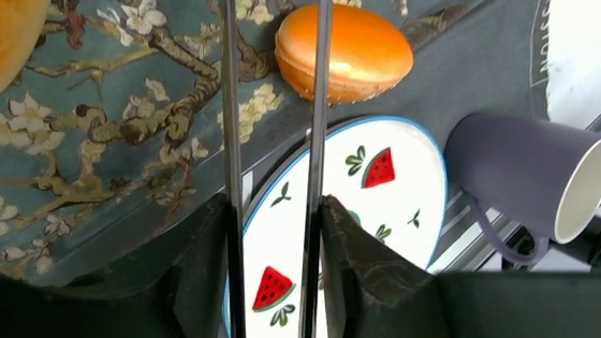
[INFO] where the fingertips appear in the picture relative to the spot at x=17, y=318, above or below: above
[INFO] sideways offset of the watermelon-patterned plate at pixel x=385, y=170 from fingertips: 0.075 m to the right
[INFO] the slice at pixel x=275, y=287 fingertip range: 0.154 m
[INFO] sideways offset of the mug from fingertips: 0.180 m to the right
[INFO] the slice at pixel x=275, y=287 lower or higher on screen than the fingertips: lower
